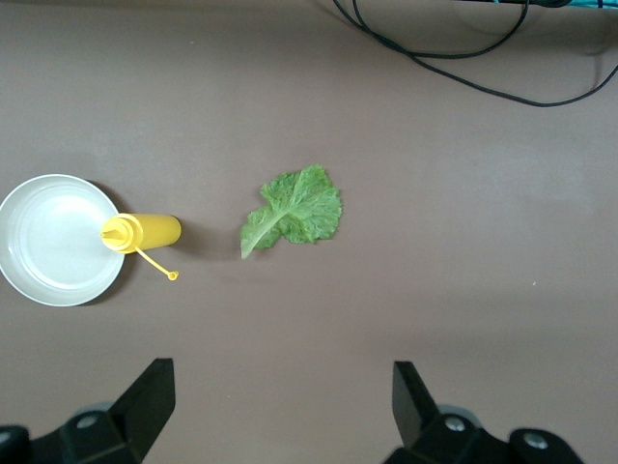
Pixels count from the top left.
To set a sponge in the same half of the image as the yellow squeeze bottle at (146, 233), should the robot put it in the left or right half?
left
If I'm facing the camera, should I look to my left or right of the ruffled green lettuce leaf to find the yellow squeeze bottle at (146, 233)?
right
